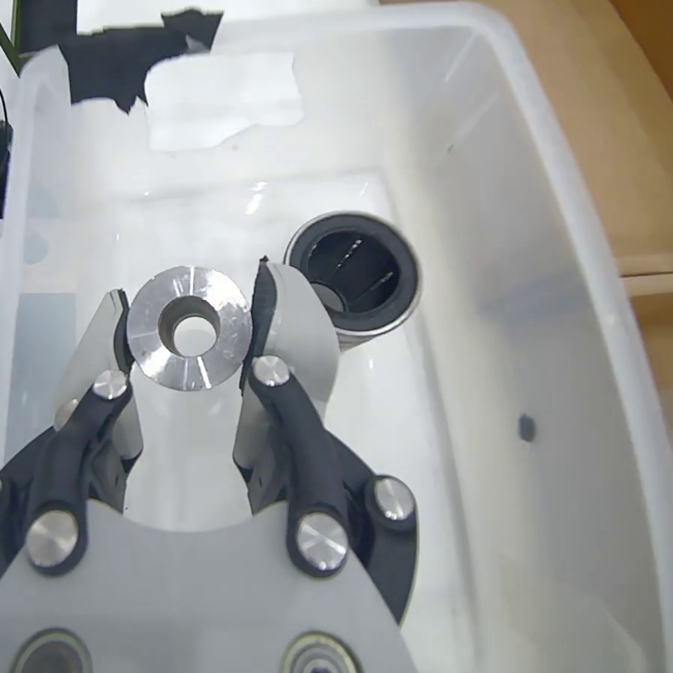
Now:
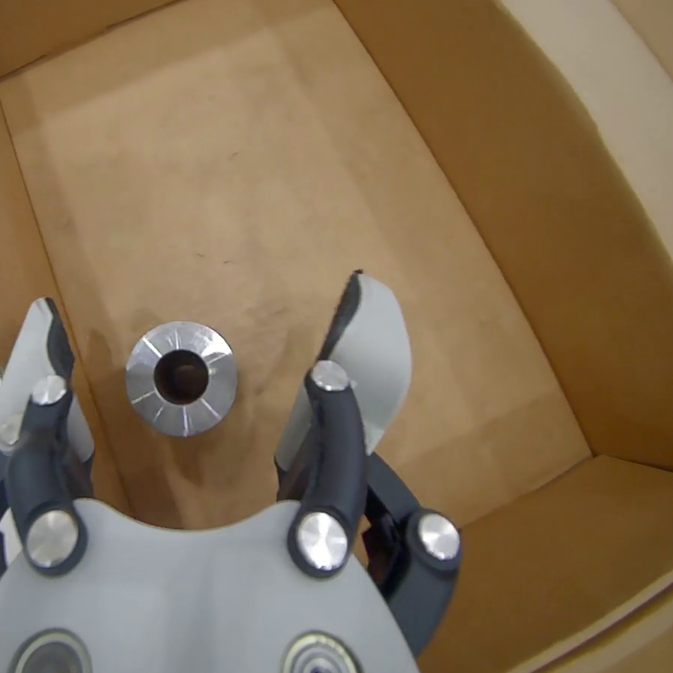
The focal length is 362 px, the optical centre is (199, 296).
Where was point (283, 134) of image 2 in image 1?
[566, 35]
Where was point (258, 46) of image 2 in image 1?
out of view
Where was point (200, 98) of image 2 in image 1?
[510, 1]
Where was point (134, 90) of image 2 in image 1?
out of view
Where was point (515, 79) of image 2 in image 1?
out of view
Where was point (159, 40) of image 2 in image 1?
out of view
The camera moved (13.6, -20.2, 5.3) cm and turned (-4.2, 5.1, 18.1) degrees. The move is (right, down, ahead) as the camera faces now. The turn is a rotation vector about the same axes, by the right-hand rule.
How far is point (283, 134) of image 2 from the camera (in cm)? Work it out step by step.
Same point in image 1: (566, 35)
Lens distortion: too large to triangulate
Estimated depth ≈ 18.4 cm
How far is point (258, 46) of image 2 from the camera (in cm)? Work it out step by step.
Same point in image 1: out of view, so can't triangulate
Estimated depth ≈ 19.5 cm
